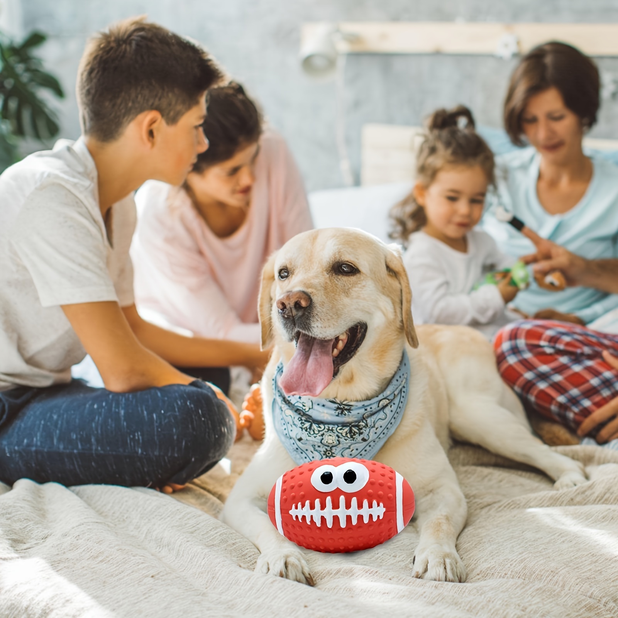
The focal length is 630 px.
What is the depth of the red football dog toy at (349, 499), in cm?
122.9
